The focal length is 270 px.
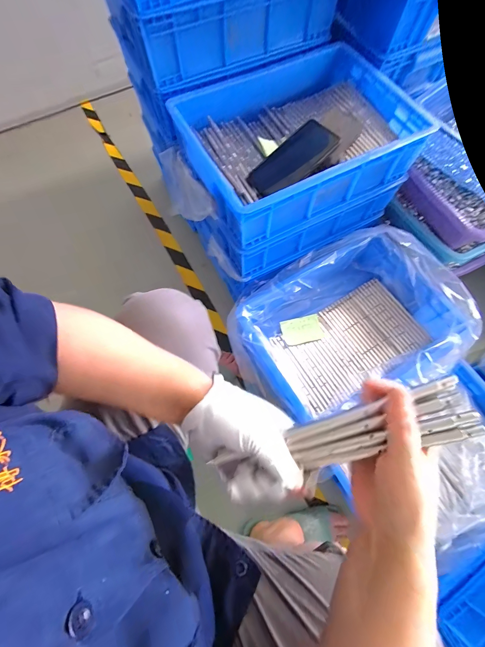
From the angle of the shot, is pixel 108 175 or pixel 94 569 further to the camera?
pixel 108 175

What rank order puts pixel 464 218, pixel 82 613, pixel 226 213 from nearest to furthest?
pixel 82 613
pixel 226 213
pixel 464 218

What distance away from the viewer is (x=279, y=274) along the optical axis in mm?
633

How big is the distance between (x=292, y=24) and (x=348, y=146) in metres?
0.27

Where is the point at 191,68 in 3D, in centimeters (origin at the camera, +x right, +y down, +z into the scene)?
(-9.7, -48.7, 52.4)

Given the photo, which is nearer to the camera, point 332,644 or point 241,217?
point 332,644

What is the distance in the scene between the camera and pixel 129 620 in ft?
0.53

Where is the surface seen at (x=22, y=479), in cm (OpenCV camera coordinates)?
(-13.6, 9.6, 16.9)

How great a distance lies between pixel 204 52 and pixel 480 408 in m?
0.96

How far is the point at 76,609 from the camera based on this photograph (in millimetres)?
143

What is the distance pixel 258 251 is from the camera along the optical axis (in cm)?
54.3

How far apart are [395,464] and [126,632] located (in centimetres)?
19.6

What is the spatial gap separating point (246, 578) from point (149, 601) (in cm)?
18.5

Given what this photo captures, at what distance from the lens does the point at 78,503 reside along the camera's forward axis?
181 millimetres

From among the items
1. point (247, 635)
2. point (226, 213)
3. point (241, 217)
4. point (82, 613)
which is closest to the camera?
point (82, 613)

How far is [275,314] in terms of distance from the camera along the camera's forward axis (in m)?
0.67

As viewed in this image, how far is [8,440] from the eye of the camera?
0.18 meters

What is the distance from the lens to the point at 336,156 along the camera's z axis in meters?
0.49

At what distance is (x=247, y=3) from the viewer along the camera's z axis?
46.9cm

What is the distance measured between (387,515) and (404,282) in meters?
0.55

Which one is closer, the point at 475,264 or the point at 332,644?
the point at 332,644

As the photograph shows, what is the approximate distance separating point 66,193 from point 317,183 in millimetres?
1155

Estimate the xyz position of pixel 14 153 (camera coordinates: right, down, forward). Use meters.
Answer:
(-0.914, -0.681, 1.099)
